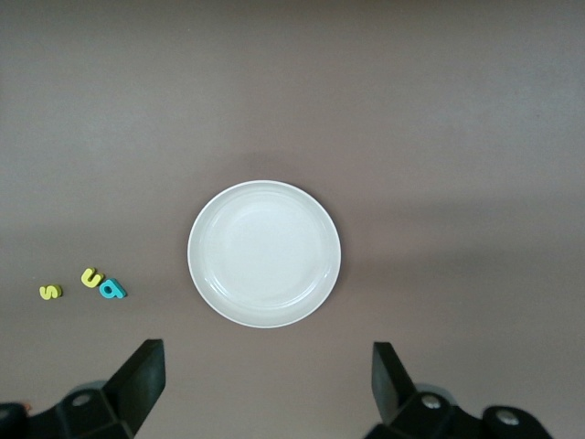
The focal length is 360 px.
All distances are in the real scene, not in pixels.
**I'd like to know the distance between the spot at <331, 15> and the spot at <313, 158>.**
0.18 m

**Estimate the camera's range to the spot at <331, 15>.**
0.43 m

**What's the z-distance of the spot at <366, 359> from the camera?**
0.51 m

**So how far away from us is the spot at <313, 158> in this picture?**
0.46 m

**Can you measure the spot at <345, 369> to the spot at <366, 359>?**
0.03 m

